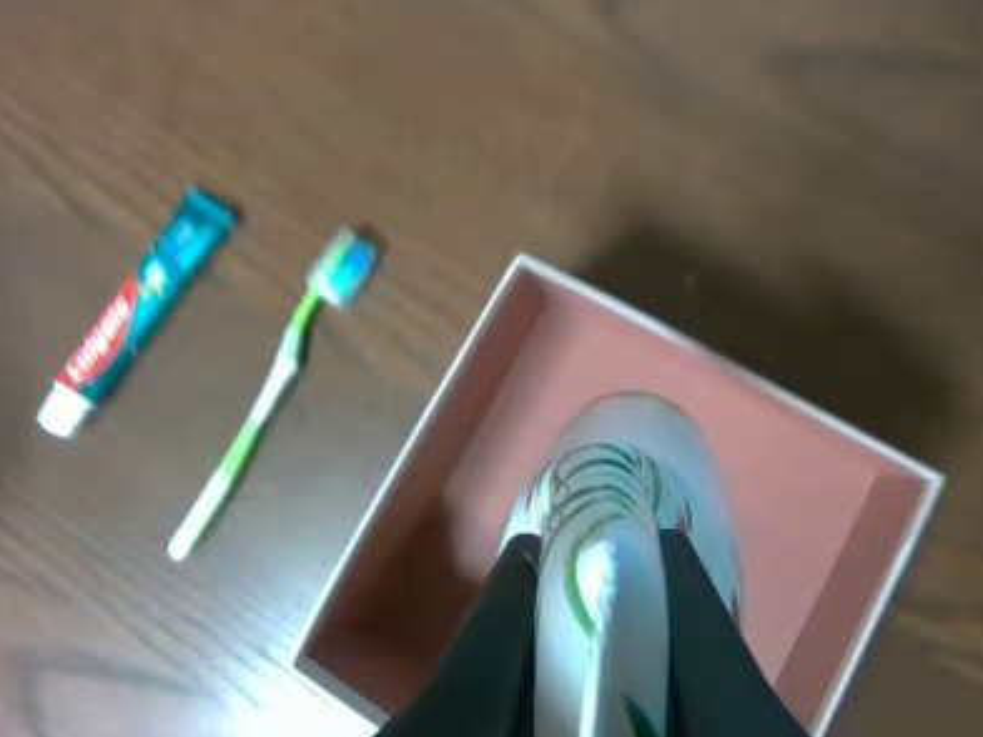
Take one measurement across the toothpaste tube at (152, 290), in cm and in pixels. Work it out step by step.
Physical size ≈ 15.0 cm
Edges: (51, 433), (217, 200)
Size in the image = sqrt((217 - 51)^2 + (433 - 200)^2) = 286 px
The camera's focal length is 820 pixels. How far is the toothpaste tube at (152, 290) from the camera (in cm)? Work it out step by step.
Depth = focal length * physical size / size in the image = 820 * 15.0 / 286 = 43.0 cm
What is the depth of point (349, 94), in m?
0.458
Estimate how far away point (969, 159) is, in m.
0.421
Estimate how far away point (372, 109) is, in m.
0.455
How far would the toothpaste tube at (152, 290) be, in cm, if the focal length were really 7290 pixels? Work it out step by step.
Depth = focal length * physical size / size in the image = 7290 * 15.0 / 286 = 382.3 cm
